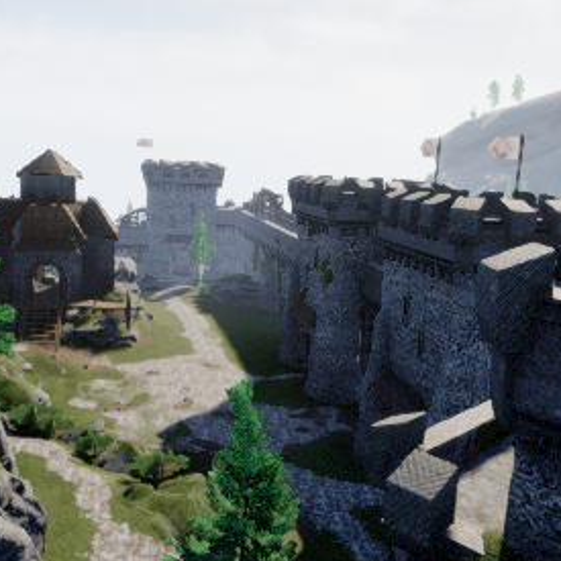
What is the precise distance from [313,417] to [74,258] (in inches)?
1106

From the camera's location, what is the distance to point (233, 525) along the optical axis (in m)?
21.2

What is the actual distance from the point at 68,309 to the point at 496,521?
165 feet

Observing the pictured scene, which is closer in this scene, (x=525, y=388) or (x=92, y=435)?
(x=525, y=388)

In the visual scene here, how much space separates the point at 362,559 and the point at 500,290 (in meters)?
22.6

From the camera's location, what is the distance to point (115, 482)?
34223 mm

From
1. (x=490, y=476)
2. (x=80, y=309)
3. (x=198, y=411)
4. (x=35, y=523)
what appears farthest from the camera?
(x=80, y=309)

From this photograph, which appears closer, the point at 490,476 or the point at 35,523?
the point at 490,476

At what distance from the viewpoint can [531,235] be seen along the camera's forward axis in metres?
31.6

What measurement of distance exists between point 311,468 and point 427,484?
25618 mm

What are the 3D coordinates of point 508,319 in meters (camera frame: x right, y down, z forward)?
(4.89, 0.80, 14.02)

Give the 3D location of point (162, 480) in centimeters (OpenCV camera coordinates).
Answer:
(-620, 1037, 3494)

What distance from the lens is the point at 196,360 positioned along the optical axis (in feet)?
196

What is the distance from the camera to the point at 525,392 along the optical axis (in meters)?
14.4

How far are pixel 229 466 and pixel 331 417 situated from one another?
27523 mm

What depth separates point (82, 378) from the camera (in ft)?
175

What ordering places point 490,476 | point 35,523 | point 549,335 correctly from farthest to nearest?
1. point 35,523
2. point 490,476
3. point 549,335

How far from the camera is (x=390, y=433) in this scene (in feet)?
64.8

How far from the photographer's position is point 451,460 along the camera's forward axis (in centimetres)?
2120

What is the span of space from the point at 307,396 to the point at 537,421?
130 ft

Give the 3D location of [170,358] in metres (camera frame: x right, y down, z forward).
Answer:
(-10.02, 6.90, 59.98)

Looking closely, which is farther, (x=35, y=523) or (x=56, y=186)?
(x=56, y=186)

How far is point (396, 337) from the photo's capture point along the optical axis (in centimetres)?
3976
